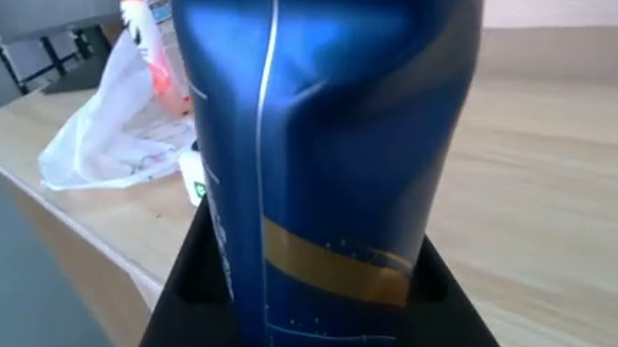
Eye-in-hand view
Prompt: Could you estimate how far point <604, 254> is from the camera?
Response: 29.2 centimeters.

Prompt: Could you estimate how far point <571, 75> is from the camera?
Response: 46.9 centimeters.

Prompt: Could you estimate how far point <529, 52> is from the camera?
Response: 53.3 centimeters.

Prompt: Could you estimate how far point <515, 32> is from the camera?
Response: 58.5 centimeters.

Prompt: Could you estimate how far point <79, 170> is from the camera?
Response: 54.0 centimeters.

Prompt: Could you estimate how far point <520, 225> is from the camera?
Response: 32.7 centimeters.

